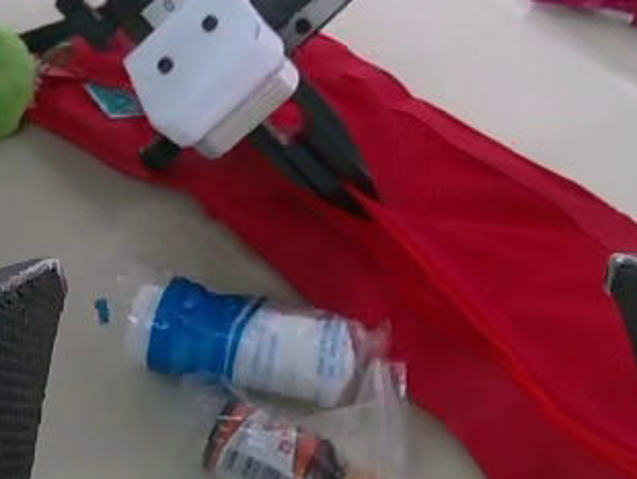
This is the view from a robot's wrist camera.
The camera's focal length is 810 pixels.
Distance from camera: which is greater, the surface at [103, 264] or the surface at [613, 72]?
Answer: The surface at [613, 72].
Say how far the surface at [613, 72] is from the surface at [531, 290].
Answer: 0.251 metres.
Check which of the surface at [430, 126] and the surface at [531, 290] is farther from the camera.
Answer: The surface at [430, 126].
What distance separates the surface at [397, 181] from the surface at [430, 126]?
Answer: 0.038 metres.
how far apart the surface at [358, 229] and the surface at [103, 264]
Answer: 0.113 metres.
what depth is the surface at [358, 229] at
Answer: 0.358 metres.
